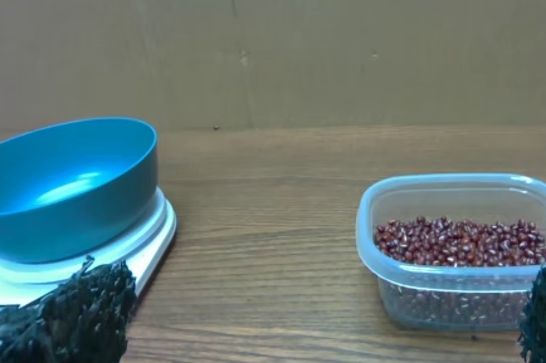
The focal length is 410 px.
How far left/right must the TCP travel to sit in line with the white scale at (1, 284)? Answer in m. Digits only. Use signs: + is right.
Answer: -0.273
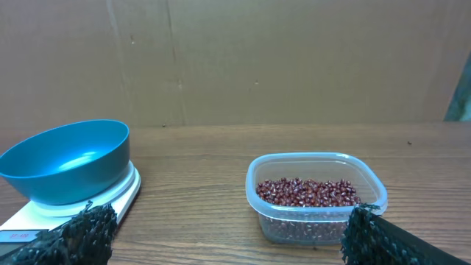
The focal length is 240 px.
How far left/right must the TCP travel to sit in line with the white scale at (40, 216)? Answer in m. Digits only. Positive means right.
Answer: -0.270
